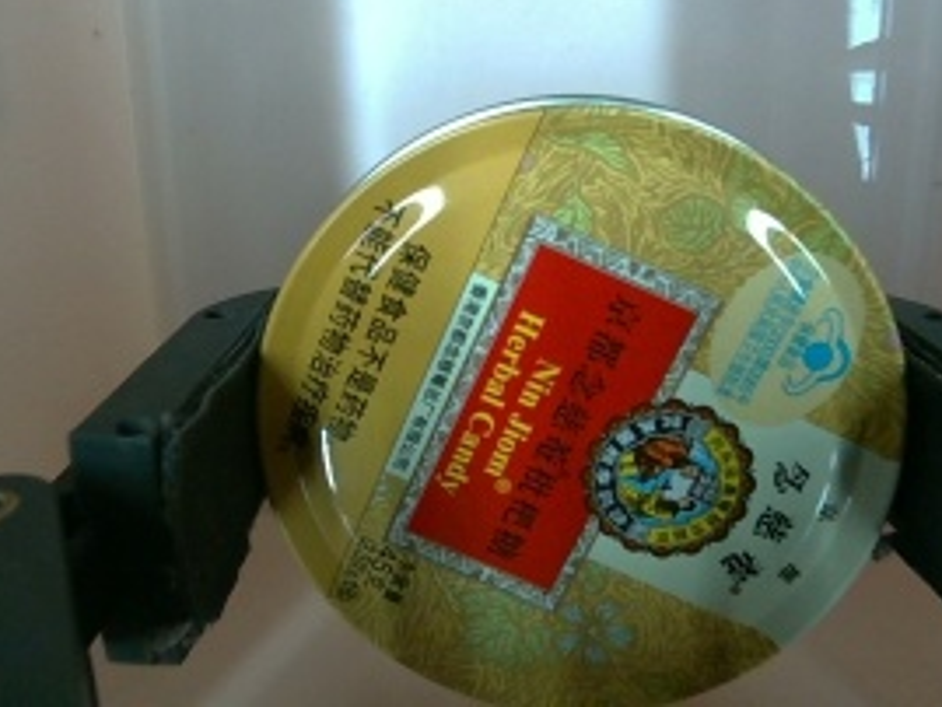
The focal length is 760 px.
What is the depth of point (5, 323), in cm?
14.3
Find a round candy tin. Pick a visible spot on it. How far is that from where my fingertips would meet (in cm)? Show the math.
Where the fingertips would meet: at (552, 330), depth: about 11.2 cm
Round candy tin: at (583, 400), depth: about 6.9 cm
Forward = object depth - fingertip depth = 6.9 - 11.2 = -4.3 cm
Right of the fingertips: about -0.1 cm
Down from the fingertips: about 0.4 cm
Distance = sqrt(forward^2 + right^2 + down^2) = sqrt((-4.3)^2 + (-0.1)^2 + 0.4^2) = 4.3 cm
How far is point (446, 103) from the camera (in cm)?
13.3
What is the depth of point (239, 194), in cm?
13.8
